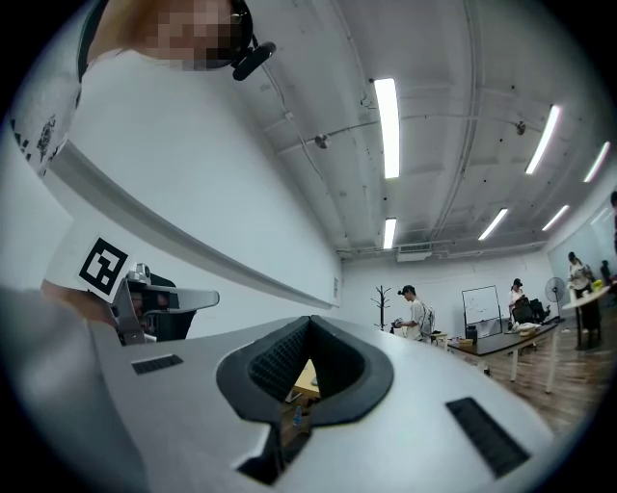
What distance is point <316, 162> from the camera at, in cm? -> Around 227.0 cm
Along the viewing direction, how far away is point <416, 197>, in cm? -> Around 269.1 cm
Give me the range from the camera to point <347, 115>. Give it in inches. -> Around 60.6 in
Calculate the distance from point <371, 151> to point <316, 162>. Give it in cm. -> Around 90.5 cm
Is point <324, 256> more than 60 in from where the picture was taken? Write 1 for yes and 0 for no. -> 1
